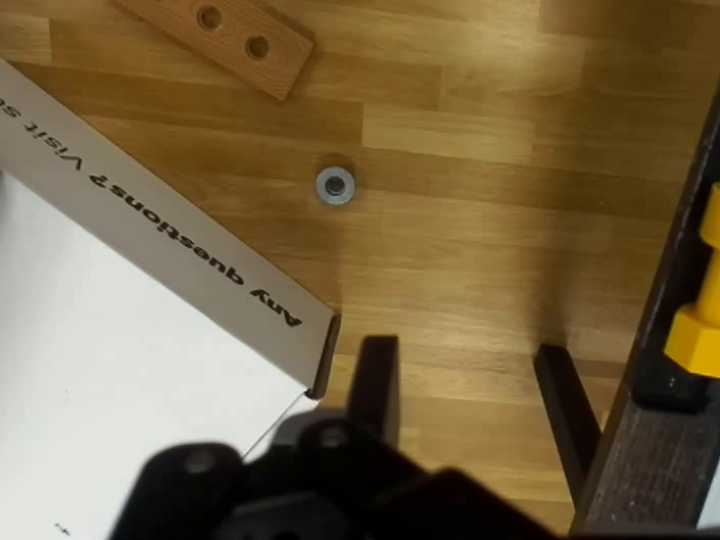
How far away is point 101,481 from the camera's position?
45.4 centimetres

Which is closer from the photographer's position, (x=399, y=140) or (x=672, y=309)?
(x=672, y=309)

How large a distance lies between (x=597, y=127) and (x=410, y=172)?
125mm

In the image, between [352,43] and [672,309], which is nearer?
[672,309]

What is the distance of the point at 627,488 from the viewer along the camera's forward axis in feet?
1.04

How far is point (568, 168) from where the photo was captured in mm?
479

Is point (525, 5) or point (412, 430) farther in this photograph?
point (412, 430)

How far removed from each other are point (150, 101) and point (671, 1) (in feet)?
1.07

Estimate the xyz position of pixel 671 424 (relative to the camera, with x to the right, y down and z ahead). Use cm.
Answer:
(13.1, 6.5, 30.2)

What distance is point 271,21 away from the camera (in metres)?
0.46

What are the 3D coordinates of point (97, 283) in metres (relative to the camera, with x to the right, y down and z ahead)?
(-0.132, 0.007, 0.407)

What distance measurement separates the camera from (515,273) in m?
0.51

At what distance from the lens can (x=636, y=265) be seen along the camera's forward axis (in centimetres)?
49.9

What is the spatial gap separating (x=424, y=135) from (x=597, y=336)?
0.623 feet

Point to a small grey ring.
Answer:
(335, 186)

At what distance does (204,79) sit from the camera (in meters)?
0.48

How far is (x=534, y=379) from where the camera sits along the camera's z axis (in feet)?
1.76

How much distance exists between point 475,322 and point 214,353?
0.19 m
